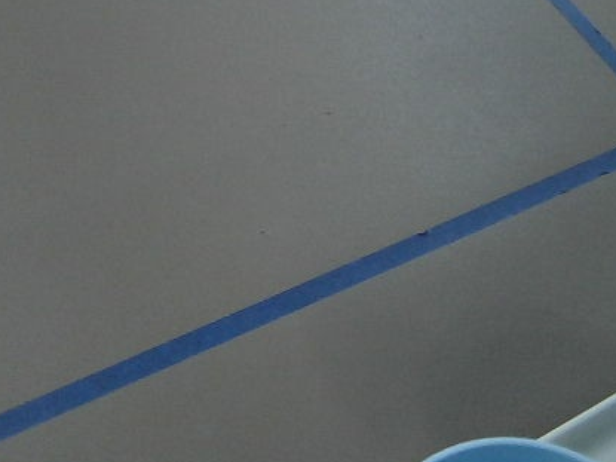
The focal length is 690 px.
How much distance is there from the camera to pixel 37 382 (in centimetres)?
26.0

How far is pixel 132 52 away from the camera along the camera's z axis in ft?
1.13

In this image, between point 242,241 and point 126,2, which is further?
point 126,2

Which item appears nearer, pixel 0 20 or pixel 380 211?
pixel 380 211

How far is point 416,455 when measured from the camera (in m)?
0.24

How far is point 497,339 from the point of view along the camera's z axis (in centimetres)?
26.5

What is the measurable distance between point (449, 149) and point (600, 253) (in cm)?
7.8

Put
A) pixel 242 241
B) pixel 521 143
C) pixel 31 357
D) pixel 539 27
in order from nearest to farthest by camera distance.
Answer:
pixel 31 357 < pixel 242 241 < pixel 521 143 < pixel 539 27

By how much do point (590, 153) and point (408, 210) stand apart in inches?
3.48

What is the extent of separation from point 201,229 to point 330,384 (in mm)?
86

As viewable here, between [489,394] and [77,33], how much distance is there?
0.26 m

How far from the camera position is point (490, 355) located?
262mm

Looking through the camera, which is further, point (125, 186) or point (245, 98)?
point (245, 98)

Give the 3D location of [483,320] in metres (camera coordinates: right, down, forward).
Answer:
(0.069, 0.035, 0.270)

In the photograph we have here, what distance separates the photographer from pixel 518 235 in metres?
0.29

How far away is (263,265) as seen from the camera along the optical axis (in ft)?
0.93

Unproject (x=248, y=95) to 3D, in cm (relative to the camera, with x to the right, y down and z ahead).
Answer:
(-2.8, -6.4, 32.9)

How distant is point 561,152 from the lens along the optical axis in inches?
12.18

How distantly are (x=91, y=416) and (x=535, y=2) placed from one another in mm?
291

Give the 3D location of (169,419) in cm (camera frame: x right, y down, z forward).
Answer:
(-5.0, 6.8, 25.2)

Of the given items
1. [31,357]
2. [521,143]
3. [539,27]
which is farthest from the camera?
[539,27]

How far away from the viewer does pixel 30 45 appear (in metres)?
0.35

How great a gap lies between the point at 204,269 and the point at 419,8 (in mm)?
181
